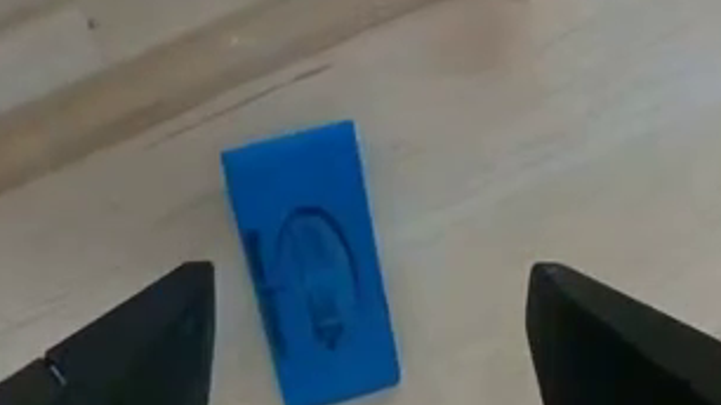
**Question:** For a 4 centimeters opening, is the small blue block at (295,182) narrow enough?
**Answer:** yes

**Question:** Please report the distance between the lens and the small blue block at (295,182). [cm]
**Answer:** 11.1 centimeters

